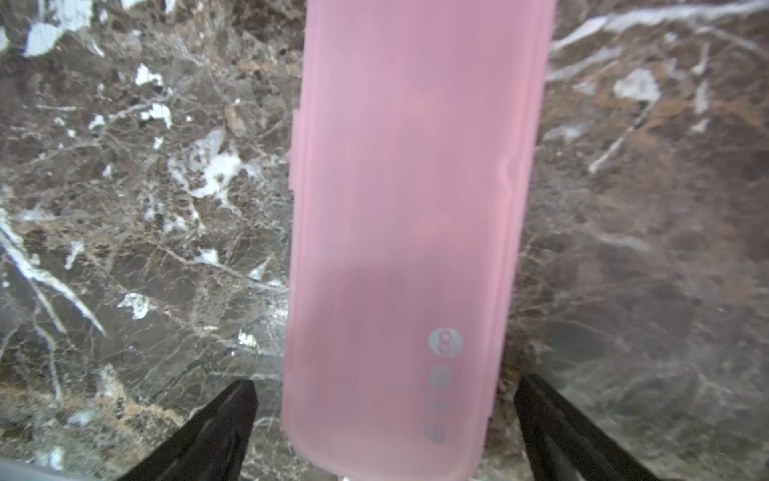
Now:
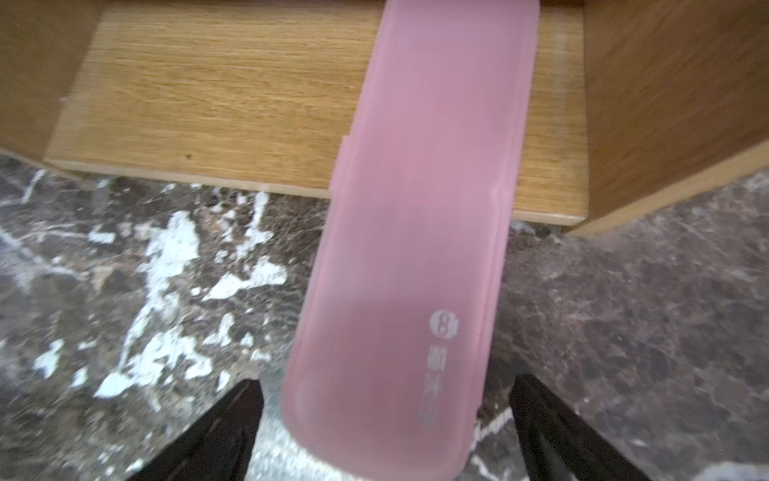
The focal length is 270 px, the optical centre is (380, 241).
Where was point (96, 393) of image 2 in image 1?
[24, 51]
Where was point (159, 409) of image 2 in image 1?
[102, 52]
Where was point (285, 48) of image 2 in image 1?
out of view
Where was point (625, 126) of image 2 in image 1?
out of view
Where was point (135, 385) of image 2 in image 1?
[65, 30]
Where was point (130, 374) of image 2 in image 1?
[55, 19]
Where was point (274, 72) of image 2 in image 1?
out of view
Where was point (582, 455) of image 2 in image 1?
on the gripper
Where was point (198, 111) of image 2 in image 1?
out of view
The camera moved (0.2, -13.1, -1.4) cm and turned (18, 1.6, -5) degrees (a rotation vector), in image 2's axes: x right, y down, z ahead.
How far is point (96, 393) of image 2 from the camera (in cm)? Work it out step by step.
Same point in image 1: (24, 51)
Lens distortion: small, but non-square pixels can throw off triangulation
Depth ≈ 14.9 cm
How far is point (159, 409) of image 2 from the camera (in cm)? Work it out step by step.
Same point in image 1: (102, 52)
Lens distortion: small, but non-square pixels can throw off triangulation
Depth ≈ 14.4 cm
